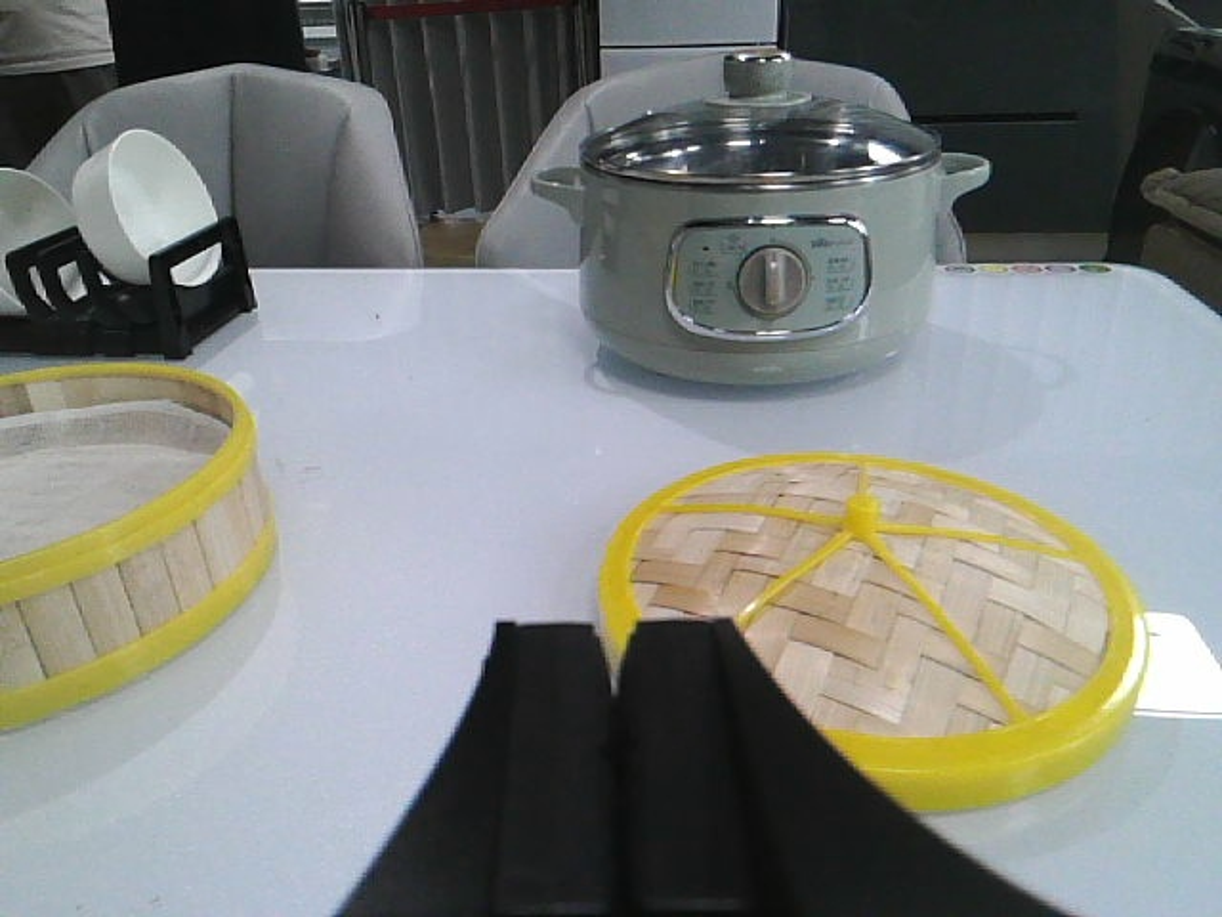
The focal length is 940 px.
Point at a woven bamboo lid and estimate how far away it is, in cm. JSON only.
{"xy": [940, 621], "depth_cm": 34.9}
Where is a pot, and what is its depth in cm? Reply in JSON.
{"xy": [757, 220], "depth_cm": 53.9}
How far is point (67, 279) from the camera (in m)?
0.736
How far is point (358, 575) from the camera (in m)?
0.446
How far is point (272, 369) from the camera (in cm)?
68.0
